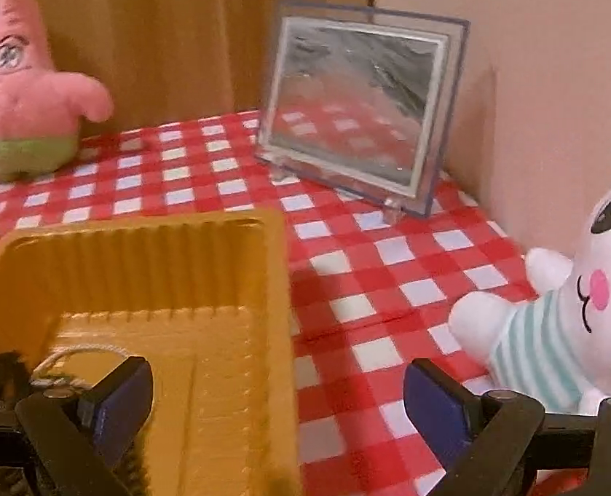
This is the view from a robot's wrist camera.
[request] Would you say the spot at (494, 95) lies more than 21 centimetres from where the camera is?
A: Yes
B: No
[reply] A
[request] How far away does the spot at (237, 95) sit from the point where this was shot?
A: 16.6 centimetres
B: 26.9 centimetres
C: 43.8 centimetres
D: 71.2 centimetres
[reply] D
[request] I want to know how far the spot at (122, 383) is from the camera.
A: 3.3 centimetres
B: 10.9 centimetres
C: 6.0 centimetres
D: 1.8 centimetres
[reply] B
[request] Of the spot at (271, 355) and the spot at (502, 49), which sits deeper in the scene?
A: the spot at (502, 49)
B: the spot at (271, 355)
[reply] A
